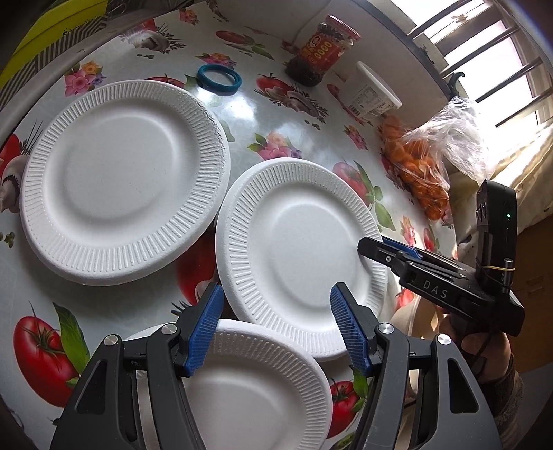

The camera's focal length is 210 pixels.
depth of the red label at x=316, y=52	23.3 cm.
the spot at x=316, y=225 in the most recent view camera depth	19.0 cm.
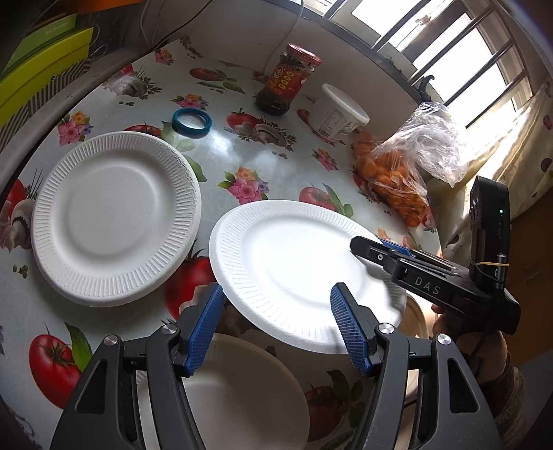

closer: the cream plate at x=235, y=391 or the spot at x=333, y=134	The cream plate at x=235, y=391.
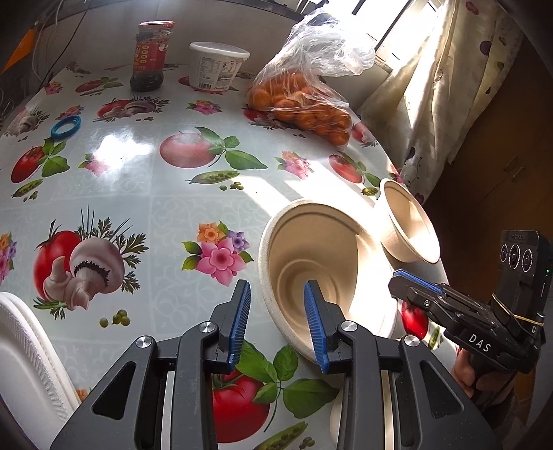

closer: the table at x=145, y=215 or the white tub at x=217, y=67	The table.
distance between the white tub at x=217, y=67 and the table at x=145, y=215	29.7 cm.
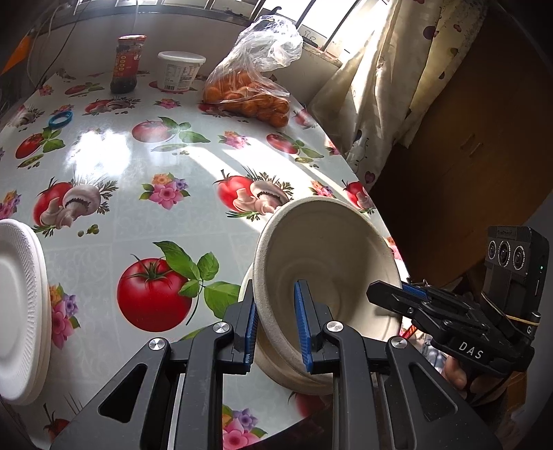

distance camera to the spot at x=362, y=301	16.5 cm.
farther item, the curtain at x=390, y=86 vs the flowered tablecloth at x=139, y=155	The curtain.
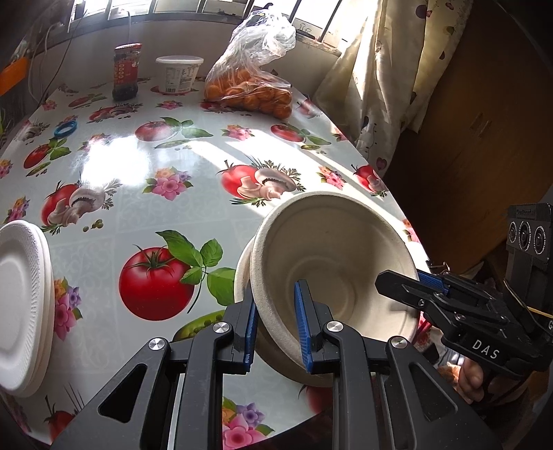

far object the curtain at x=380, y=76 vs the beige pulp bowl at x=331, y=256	The curtain.
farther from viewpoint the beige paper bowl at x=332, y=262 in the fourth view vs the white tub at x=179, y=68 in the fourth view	The white tub.
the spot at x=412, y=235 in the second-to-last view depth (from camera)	85.6 cm.
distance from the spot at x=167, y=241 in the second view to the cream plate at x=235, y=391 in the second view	13.3 cm.
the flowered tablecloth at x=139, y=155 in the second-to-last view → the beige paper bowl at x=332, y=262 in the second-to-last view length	27.0 cm.
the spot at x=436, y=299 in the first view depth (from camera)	11.1 cm.
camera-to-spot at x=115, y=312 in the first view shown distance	9.7 cm.
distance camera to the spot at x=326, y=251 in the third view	18.3 cm.
